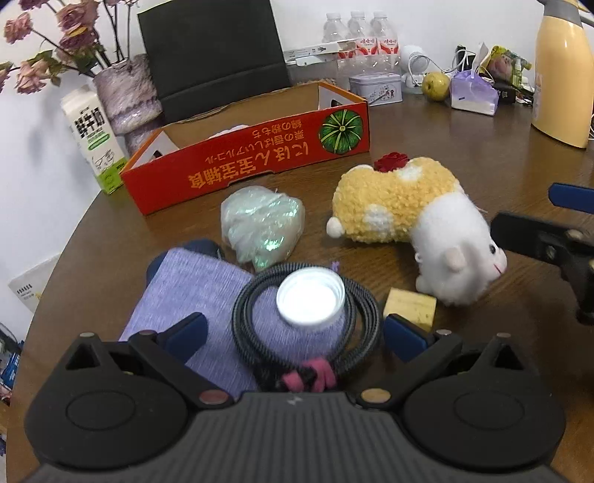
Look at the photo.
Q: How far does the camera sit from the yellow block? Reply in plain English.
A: The z-distance from the camera to the yellow block is 15.4 centimeters.
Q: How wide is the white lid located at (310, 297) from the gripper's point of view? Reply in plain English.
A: The white lid located at (310, 297) is roughly 4.1 centimeters across.
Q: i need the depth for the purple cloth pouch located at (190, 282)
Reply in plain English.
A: The estimated depth of the purple cloth pouch located at (190, 282) from the camera is 17.8 centimeters.
